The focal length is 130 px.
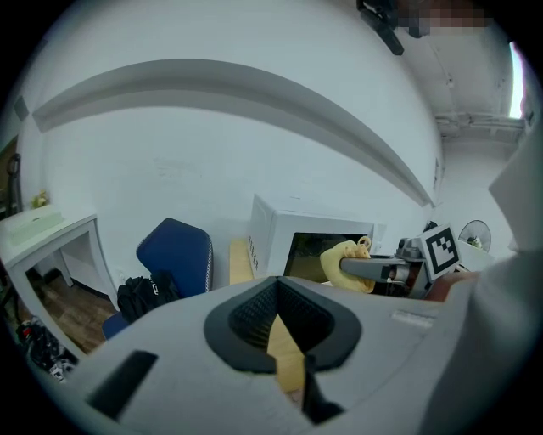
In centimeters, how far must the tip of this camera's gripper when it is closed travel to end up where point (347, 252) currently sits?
13.7

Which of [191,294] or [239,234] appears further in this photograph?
[239,234]

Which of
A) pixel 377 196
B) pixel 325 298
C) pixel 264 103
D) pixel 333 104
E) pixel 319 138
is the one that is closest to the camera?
pixel 325 298

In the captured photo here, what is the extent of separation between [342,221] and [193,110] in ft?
2.41

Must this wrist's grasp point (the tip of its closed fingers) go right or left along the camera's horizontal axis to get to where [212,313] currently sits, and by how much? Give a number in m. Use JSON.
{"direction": "left", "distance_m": 0.041}

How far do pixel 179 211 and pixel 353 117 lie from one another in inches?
38.93

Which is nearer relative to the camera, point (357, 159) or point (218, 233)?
point (218, 233)

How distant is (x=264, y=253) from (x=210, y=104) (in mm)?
674

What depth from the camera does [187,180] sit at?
50.6 cm

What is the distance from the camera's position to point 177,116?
0.41 m

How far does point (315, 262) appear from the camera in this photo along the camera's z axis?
312 millimetres

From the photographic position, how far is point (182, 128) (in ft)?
1.43

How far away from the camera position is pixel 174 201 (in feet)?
1.67

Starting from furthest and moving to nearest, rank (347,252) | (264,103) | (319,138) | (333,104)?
(319,138) → (264,103) → (333,104) → (347,252)

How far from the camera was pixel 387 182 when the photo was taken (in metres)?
0.94

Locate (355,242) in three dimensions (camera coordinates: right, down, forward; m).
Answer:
(0.242, 0.080, 0.341)

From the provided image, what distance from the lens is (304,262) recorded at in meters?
0.30

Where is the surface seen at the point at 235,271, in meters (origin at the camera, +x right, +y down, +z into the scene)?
(-0.136, 0.192, 0.410)

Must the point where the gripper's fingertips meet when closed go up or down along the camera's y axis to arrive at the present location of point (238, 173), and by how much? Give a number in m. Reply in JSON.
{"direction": "up", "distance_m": 0.250}

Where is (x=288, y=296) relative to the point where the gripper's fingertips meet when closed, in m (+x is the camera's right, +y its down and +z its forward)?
(0.003, 0.009, -0.021)

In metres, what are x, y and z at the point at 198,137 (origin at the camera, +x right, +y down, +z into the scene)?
(-0.340, -0.352, 0.471)

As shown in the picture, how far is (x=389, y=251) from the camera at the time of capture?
4.287 ft

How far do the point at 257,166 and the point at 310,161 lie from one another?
0.30m

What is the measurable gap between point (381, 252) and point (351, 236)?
1.43 meters

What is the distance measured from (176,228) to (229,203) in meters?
0.26

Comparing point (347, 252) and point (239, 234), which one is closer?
point (347, 252)

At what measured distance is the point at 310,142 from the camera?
63.1cm
